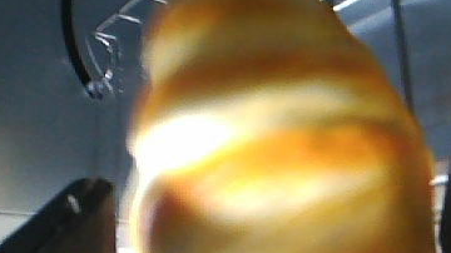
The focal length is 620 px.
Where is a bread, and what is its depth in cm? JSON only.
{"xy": [283, 212], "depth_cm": 11.4}
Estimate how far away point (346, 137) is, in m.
0.12
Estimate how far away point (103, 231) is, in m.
0.11
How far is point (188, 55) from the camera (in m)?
0.14
